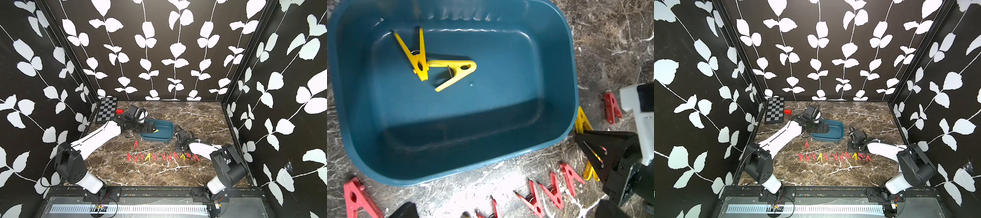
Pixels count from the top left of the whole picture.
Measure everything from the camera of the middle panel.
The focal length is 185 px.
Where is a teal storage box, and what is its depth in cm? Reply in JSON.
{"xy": [502, 115], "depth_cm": 26.4}
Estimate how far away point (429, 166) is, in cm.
18.5
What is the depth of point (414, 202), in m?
0.221
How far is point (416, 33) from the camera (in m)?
0.220
